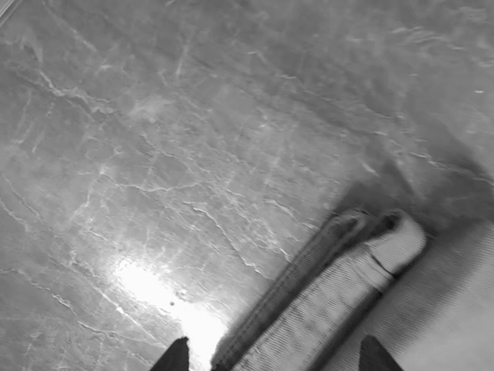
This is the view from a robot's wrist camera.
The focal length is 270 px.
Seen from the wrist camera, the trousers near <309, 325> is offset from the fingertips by 2.5 cm to the right.
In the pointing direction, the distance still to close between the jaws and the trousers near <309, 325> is 6.5 cm.
